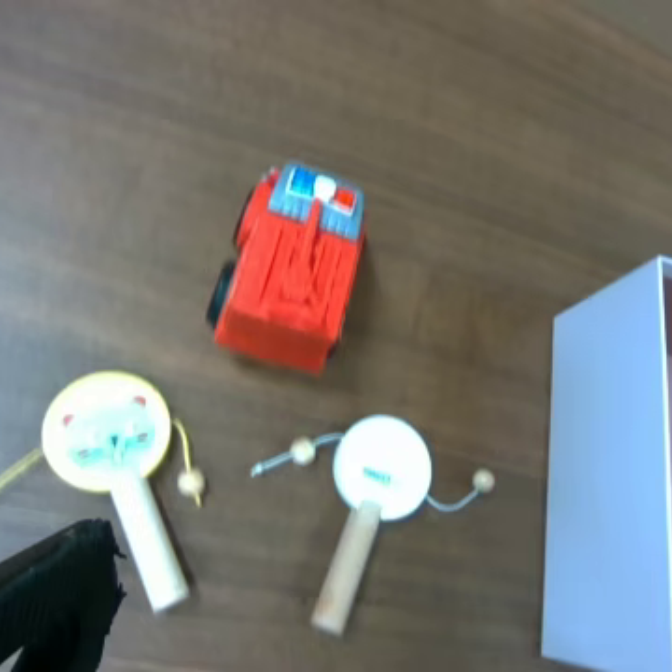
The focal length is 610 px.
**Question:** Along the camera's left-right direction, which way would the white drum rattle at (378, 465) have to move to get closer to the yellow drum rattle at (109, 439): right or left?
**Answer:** left

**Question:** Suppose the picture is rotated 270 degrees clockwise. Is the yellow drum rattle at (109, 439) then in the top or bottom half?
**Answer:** bottom

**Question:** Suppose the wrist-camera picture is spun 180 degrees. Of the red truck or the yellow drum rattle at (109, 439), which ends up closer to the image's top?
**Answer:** the yellow drum rattle

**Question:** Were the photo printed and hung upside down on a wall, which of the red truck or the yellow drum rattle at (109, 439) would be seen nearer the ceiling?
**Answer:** the yellow drum rattle

